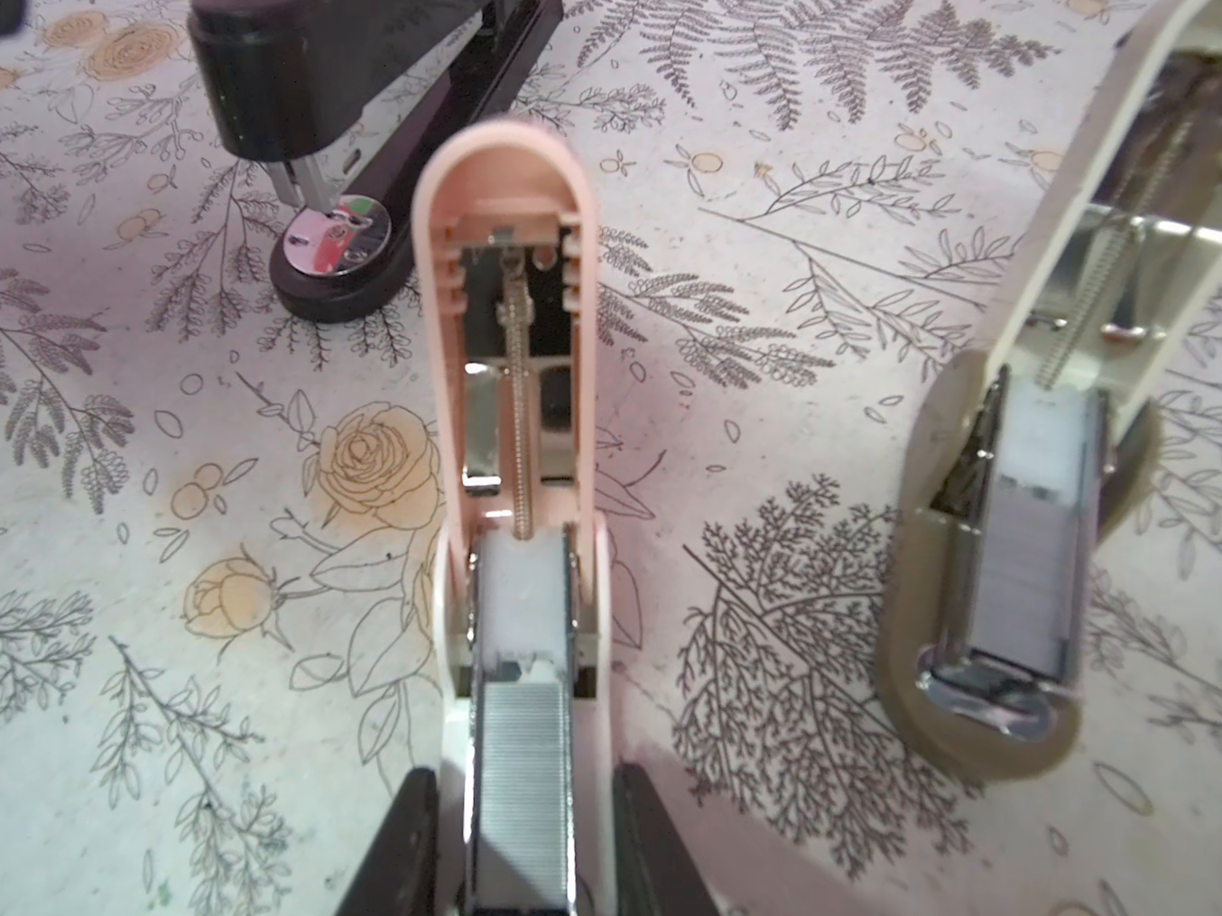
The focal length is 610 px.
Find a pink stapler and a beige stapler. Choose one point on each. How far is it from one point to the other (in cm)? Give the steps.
Pink stapler: at (495, 155), depth ≈ 6.8 cm
Beige stapler: at (1078, 402), depth ≈ 9.9 cm
Offset across the image ≈ 9.7 cm
Depth offset = 9.9 - 6.8 = 3.1 cm
Distance = sqrt(offset across the image^2 + depth offset^2) = sqrt(9.7^2 + 3.1^2) = 10.2 cm
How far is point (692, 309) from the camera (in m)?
0.149
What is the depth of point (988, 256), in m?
0.148
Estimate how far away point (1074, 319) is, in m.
0.098
